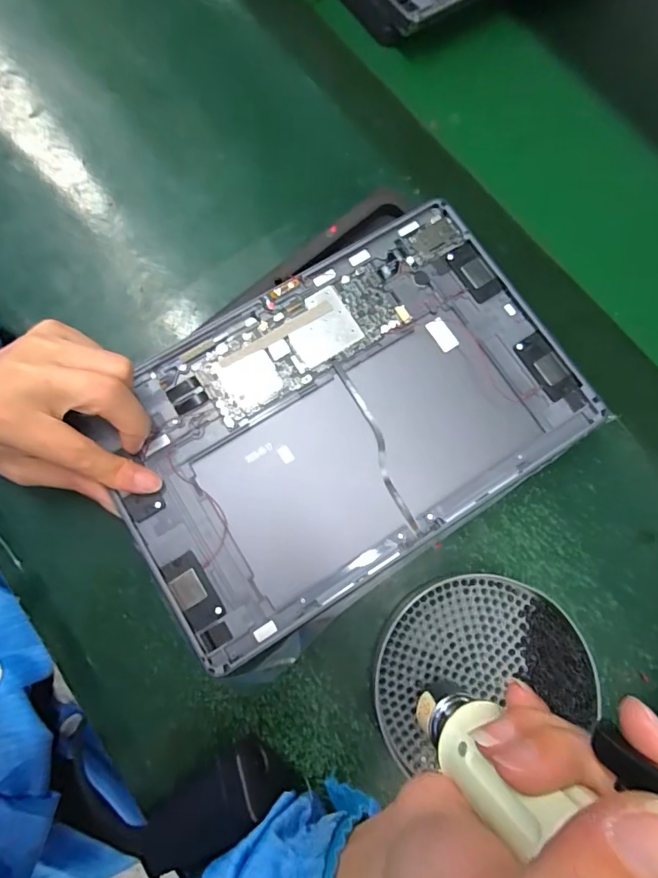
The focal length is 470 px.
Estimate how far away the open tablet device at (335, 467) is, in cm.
26.4
